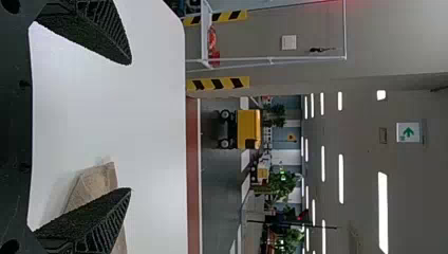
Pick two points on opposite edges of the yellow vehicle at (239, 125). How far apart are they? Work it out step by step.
Actual size ≈ 69.4 cm
Endpoints: (239, 110), (239, 148)
Apparent size = 148 − 110 = 38 px
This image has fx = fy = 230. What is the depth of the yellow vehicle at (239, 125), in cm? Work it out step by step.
Distance = focal length × actual size ÷ apparent size = 230 × 69.4 ÷ 38 = 420.1 cm
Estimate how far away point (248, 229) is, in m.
7.382
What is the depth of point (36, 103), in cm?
24.4
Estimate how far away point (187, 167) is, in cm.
275.6
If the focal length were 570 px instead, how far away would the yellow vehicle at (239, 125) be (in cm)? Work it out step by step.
Distance = focal length × actual size ÷ apparent size = 570 × 69.4 ÷ 38 = 1041.0 cm
